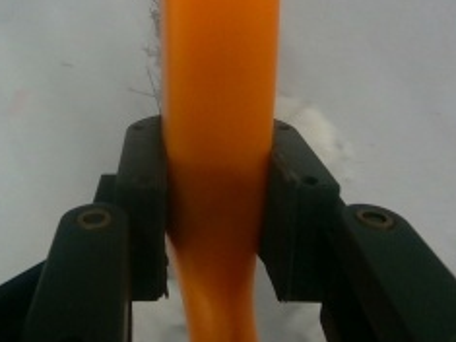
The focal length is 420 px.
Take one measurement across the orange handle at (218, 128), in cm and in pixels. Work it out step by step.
Actual size ≈ 2.2 cm
Edges: (163, 128), (270, 128)
Size in pixels = 270 - 163 = 107 px
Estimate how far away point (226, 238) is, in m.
0.089
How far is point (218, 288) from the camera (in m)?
0.092
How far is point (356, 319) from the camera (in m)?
0.065
